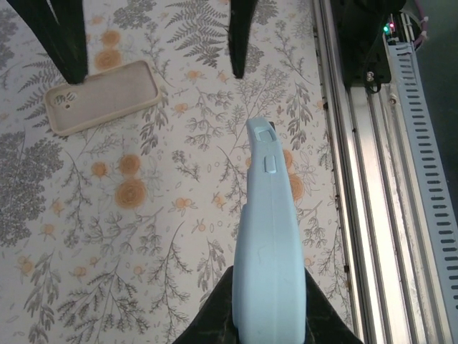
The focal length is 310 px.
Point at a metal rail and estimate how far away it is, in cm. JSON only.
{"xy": [371, 214], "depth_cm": 39.8}
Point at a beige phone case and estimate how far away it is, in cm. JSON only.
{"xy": [104, 97], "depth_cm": 43.8}
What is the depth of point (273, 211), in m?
0.079
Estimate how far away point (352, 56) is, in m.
0.465
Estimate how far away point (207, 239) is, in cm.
38.2
